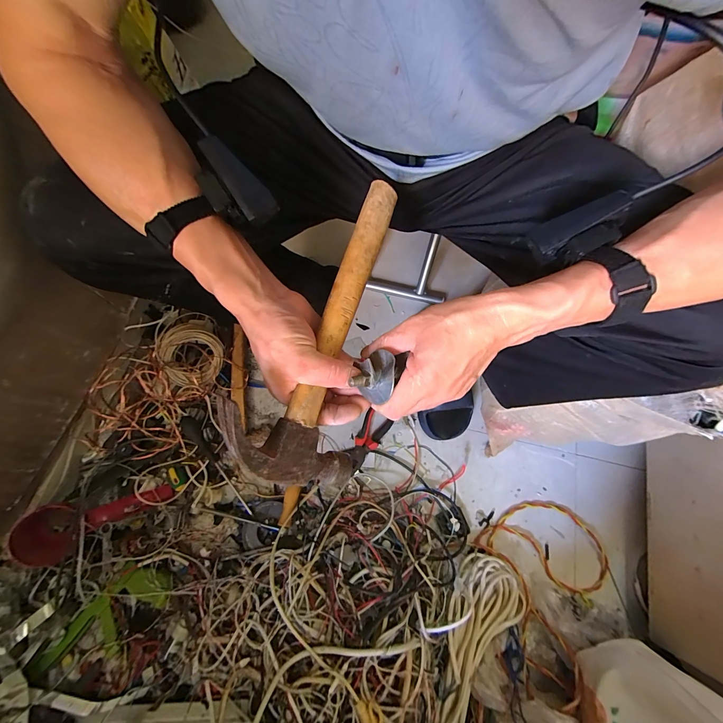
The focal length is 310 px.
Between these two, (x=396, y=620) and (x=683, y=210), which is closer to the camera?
(x=683, y=210)

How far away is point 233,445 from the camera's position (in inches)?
24.10

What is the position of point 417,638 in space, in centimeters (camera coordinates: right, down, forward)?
(8.3, 40.9, 46.4)

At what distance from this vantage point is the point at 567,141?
1.116ft

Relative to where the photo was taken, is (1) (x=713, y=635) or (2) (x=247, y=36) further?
(1) (x=713, y=635)

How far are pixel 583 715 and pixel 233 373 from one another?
2.474 feet

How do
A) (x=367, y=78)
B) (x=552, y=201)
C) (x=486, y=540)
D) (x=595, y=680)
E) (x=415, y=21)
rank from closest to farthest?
(x=415, y=21), (x=367, y=78), (x=552, y=201), (x=595, y=680), (x=486, y=540)

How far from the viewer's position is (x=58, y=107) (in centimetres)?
22.9

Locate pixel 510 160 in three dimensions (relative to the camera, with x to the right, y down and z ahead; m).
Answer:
(0.167, -0.225, 0.352)

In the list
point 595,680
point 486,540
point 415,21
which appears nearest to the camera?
point 415,21

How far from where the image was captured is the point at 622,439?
0.520 m

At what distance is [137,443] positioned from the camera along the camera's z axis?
0.569 metres

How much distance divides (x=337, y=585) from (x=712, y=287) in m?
0.560

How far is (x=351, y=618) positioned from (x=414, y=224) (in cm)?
57.4

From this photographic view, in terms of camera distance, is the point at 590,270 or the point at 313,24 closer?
the point at 313,24

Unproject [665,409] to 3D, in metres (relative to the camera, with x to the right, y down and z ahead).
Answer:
(0.365, 0.057, 0.376)

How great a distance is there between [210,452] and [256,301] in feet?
1.454

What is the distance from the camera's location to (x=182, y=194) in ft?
0.853

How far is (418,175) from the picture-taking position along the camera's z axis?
35.4 centimetres

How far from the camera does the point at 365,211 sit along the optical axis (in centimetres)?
30.8

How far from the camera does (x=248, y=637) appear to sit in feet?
1.626

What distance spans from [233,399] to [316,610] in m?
0.392

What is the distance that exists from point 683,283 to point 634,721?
0.536 m
